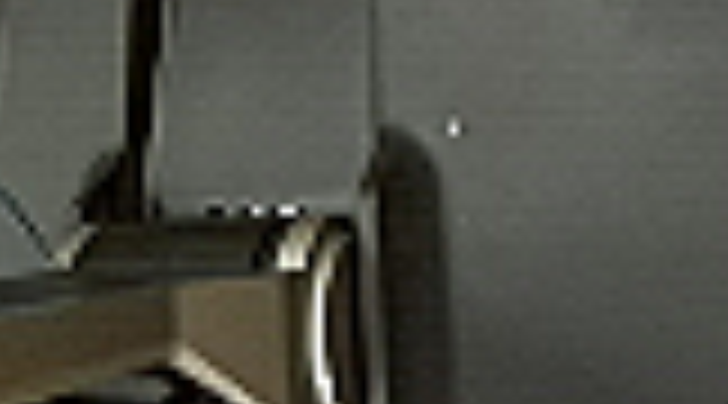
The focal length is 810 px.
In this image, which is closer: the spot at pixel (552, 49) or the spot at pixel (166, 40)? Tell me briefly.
Closer: the spot at pixel (552, 49)
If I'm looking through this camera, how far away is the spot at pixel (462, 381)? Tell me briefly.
The depth is 45.1 cm.
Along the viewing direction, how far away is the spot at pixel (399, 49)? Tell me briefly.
I'd estimate 48.9 cm.
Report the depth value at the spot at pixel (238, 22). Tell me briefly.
58.4 cm or so.
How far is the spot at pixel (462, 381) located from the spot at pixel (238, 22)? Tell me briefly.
I get 29.8 cm.
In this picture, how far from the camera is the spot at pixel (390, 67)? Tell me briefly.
49.0 cm, roughly.
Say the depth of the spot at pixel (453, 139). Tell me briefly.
Maybe 47.2 cm.
